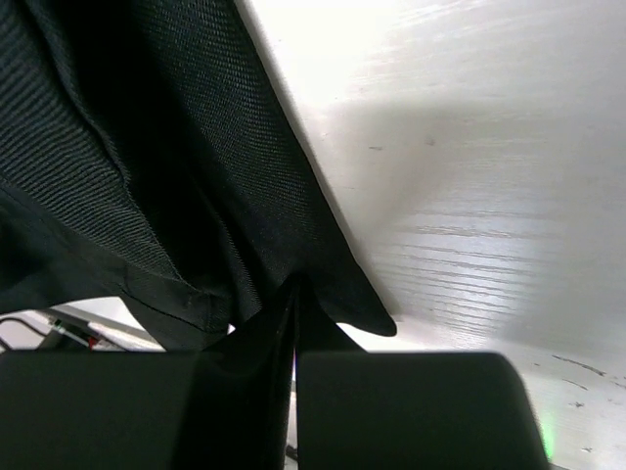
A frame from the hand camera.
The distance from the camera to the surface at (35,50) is 0.071m.
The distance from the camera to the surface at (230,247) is 0.124m.
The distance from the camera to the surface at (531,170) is 0.071m.
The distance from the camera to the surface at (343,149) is 0.085m.
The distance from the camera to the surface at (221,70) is 0.077m.
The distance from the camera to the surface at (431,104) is 0.068m.
